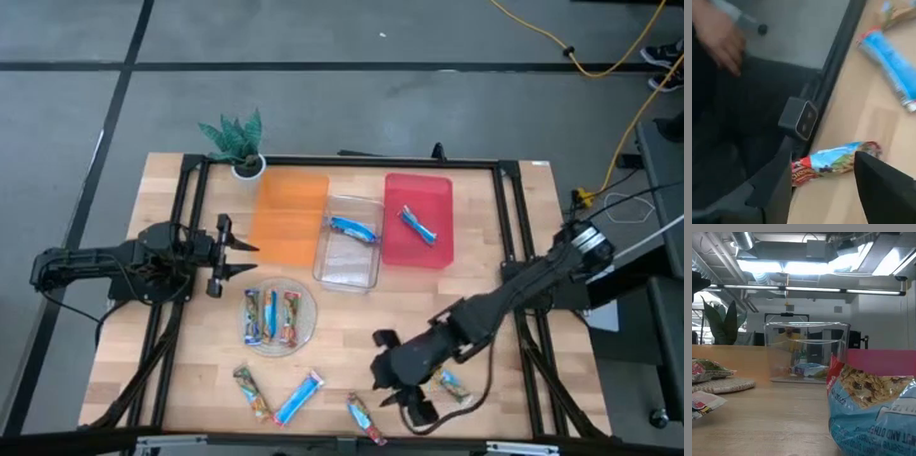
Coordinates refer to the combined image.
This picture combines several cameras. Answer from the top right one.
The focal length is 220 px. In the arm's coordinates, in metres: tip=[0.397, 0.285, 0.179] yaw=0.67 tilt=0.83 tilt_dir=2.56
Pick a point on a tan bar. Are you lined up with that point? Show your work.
Tan bar: pixel (834, 160)
Spot straight below the gripper: (862, 197)
Gap right in the image ≈ -0.026 m
Gap up in the image ≈ 0.038 m
Image right, in the arm's axes = (cos(yaw), sin(yaw)) = (cos(0.67), sin(0.67)) = (0.784, 0.621)
Image up, in the arm's axes = (-sin(yaw), cos(yaw)) = (-0.621, 0.784)
Move = gap right * image right + gap up * image up = -0.026 * (0.784, 0.621) + 0.038 * (-0.621, 0.784) = (-0.044, 0.014) m
Goal = tip + move = (0.397, 0.285) + (-0.044, 0.014) = (0.353, 0.299) m
Length of the move = sqrt((-0.044)^2 + 0.014^2) = 0.046 m
Lined up (within 0.02 m)? 0.046 >= 0.02, so no
